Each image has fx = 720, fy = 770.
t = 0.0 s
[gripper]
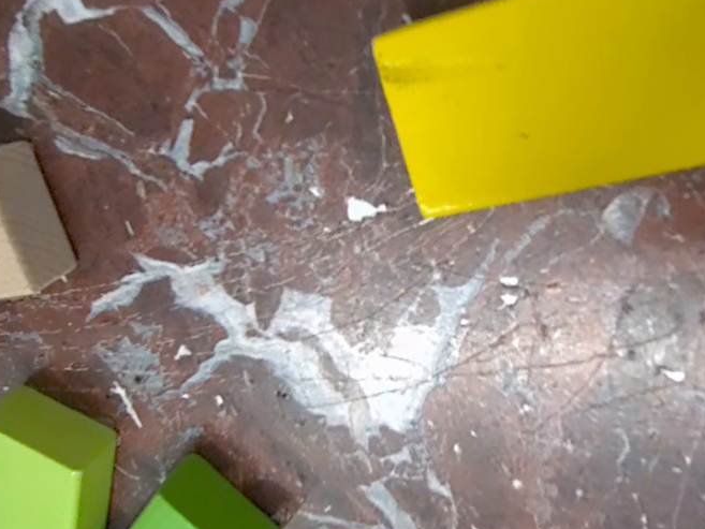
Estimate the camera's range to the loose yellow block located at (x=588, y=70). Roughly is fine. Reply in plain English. It's 0.10 m away.
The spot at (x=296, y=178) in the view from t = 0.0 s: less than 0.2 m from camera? yes
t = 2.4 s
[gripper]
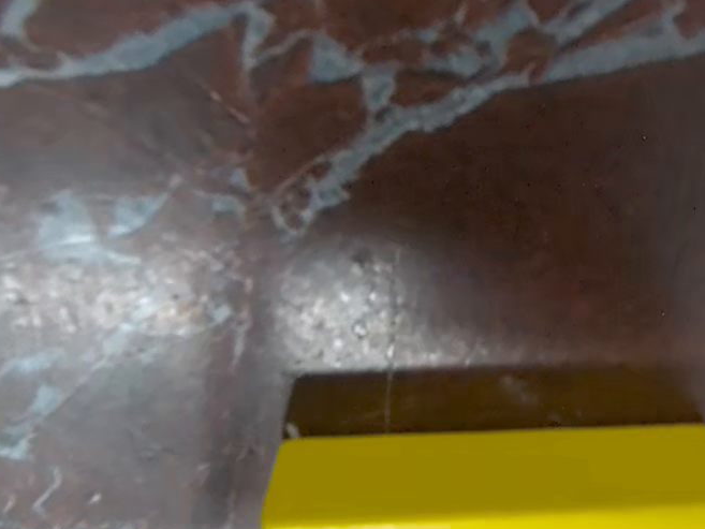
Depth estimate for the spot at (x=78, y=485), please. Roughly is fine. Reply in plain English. Its depth is about 0.11 m.
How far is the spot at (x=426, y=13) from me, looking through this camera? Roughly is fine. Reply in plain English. It's 0.08 m away.
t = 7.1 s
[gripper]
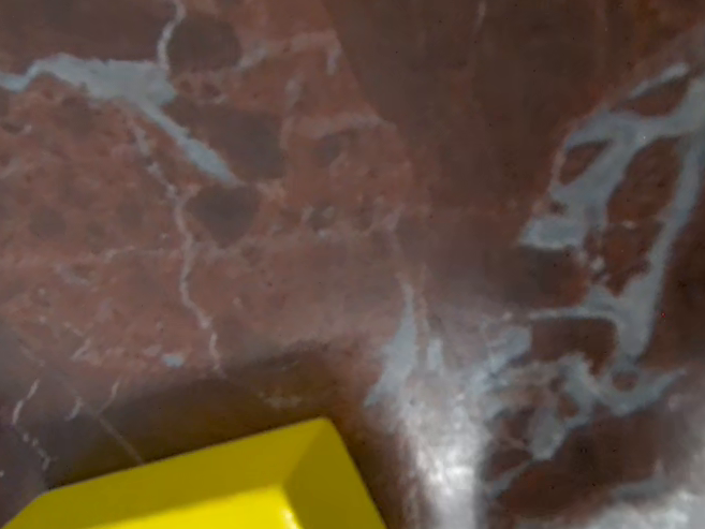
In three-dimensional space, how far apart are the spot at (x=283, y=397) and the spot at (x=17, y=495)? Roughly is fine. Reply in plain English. I get 0.06 m.
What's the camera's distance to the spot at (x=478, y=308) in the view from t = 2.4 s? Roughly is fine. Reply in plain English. It's about 0.09 m away.
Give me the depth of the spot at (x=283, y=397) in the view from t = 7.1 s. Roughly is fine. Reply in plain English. Maybe 0.11 m.
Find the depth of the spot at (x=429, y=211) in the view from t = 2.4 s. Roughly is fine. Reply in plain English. About 0.09 m from the camera.
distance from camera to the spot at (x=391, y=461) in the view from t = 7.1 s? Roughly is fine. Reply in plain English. 0.11 m or so.
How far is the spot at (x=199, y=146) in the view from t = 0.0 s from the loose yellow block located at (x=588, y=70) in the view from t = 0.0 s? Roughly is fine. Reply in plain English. It's about 0.08 m.
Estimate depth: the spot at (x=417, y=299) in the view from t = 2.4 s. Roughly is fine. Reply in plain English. Roughly 0.09 m.
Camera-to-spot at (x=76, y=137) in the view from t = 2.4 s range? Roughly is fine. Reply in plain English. The depth is 0.09 m.
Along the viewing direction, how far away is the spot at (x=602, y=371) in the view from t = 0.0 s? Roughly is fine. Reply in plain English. Close to 0.14 m.
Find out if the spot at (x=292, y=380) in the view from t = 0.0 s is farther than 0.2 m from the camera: no
